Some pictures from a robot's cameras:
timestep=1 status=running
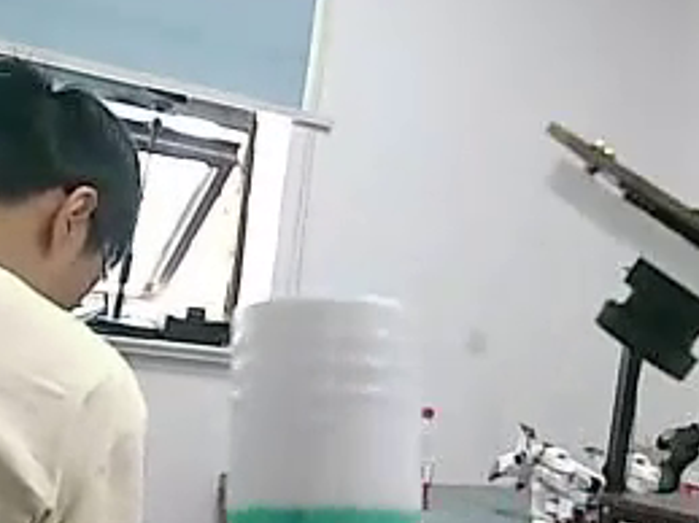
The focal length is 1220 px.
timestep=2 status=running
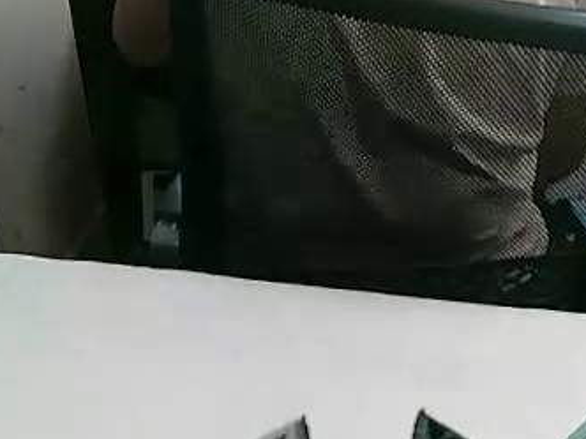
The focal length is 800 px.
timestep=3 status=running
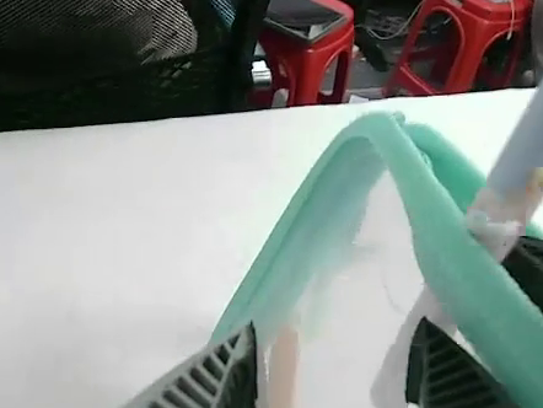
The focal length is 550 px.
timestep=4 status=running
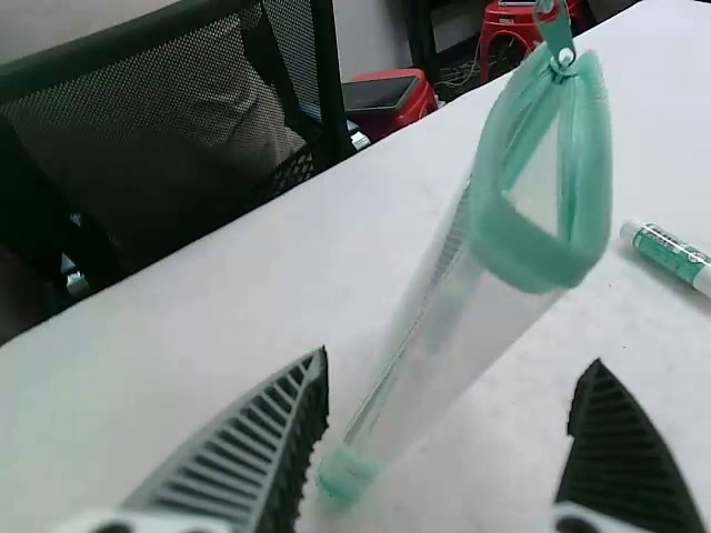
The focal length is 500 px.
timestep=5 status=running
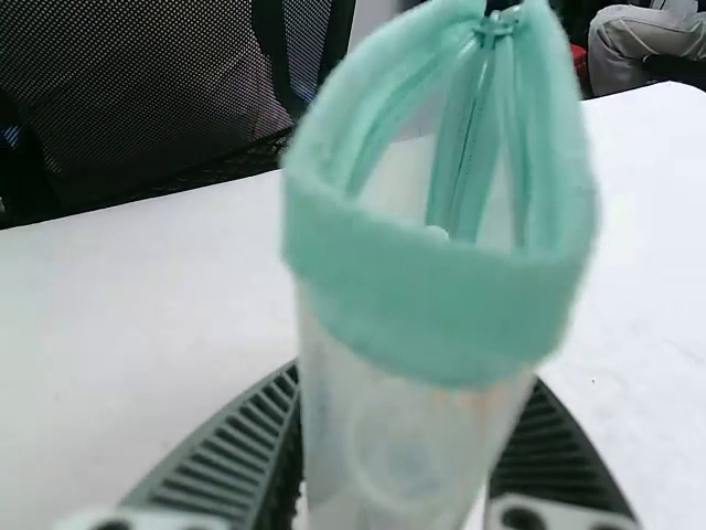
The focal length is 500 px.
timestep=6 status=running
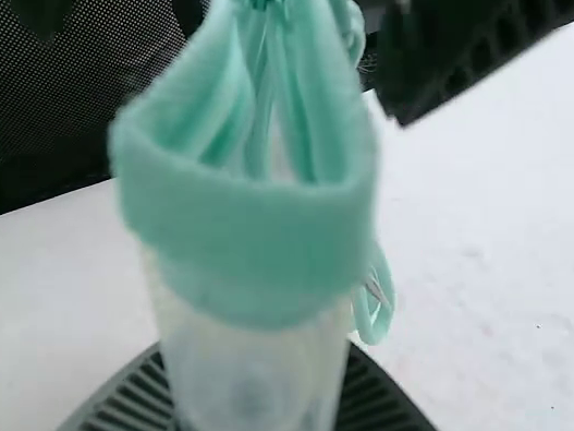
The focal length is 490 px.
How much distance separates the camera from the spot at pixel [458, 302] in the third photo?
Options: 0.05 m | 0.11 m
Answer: 0.11 m
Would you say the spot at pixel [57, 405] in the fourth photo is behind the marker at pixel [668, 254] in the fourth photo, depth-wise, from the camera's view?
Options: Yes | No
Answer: Yes
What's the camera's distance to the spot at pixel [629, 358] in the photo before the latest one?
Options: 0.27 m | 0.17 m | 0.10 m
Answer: 0.27 m
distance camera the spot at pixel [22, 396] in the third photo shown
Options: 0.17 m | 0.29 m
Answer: 0.29 m
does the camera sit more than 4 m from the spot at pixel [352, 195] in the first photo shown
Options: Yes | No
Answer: No
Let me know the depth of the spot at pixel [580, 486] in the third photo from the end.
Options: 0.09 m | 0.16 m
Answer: 0.09 m
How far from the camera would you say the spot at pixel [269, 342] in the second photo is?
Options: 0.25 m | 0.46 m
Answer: 0.46 m
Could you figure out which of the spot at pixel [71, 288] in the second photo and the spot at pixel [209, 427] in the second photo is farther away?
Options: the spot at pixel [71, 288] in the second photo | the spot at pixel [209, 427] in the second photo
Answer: the spot at pixel [71, 288] in the second photo
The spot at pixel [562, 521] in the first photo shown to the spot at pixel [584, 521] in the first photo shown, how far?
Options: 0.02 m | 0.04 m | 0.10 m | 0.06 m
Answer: 0.10 m
